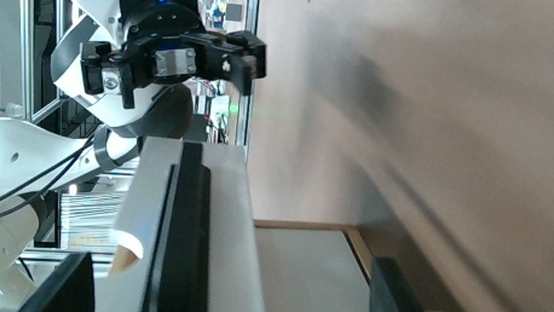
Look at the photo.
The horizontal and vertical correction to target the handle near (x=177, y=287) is 1.0 inches to the left and 0.9 inches down.
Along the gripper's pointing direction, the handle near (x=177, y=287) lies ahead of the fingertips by 1.1 inches.
